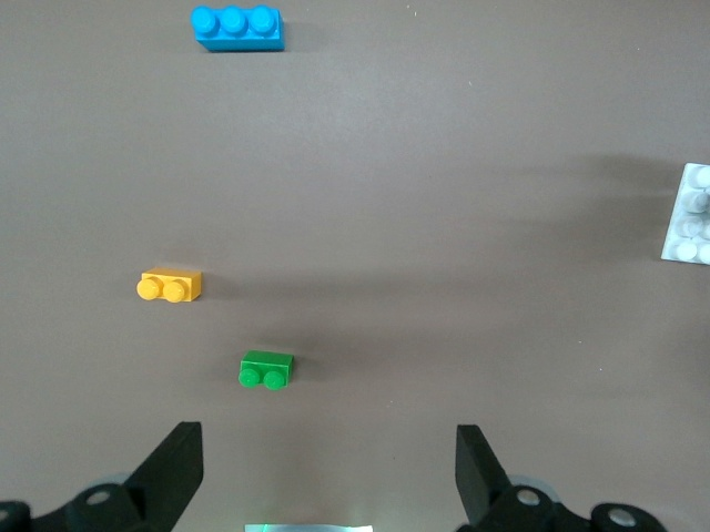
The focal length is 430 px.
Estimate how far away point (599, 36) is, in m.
0.511
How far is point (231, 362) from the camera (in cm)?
59.8
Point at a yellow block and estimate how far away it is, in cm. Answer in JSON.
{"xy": [161, 283], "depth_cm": 53.3}
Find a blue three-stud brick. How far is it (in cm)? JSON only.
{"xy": [233, 28], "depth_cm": 46.1}
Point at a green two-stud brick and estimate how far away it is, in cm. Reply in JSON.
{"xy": [264, 368], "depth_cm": 56.0}
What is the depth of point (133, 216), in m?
0.552
